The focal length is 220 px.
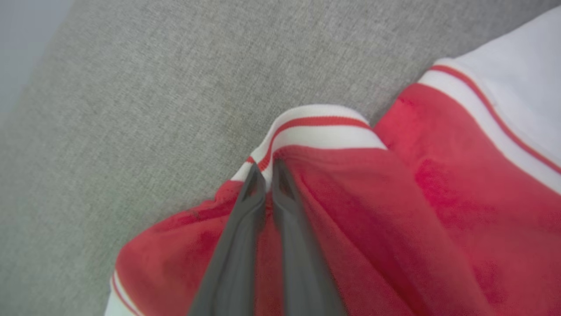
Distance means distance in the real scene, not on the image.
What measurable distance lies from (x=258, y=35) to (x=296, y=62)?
0.024 meters

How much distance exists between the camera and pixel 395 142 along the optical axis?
0.292ft

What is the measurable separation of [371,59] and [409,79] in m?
0.019

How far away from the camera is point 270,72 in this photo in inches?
4.12

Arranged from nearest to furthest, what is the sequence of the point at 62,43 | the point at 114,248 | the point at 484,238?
the point at 484,238 < the point at 114,248 < the point at 62,43

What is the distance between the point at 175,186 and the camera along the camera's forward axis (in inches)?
4.19

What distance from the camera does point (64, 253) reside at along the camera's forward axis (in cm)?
11.3

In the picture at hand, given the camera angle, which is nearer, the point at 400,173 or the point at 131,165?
the point at 400,173

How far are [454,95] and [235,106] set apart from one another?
3.72 inches

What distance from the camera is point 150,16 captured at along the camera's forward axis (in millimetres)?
120

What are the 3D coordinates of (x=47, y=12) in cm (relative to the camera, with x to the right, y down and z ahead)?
(-16.3, -9.7, 13.9)

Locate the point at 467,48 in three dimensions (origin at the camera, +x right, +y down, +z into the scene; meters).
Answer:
(0.086, -0.047, 0.094)

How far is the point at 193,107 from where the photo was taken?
0.109 metres

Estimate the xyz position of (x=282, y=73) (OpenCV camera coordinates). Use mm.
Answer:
(2, -38, 104)

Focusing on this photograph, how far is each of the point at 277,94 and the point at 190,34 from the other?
6.0cm

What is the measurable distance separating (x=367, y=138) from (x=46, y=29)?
21.8 centimetres

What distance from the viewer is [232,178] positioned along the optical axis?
0.331 feet

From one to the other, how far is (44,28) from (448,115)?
0.247m

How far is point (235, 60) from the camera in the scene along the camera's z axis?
0.354ft

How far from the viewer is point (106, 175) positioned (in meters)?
0.113

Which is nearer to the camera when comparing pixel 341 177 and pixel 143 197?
pixel 341 177

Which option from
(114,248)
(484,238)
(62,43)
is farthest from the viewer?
(62,43)

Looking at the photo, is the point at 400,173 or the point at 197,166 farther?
the point at 197,166
